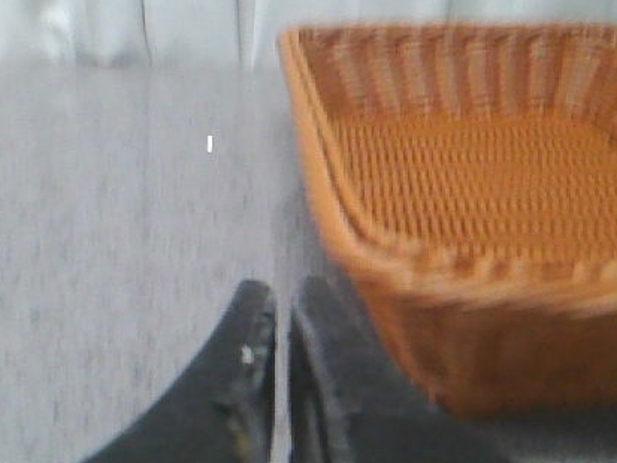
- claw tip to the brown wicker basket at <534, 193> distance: 301 mm
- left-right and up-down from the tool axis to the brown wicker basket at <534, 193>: right by 137 mm, down by 81 mm
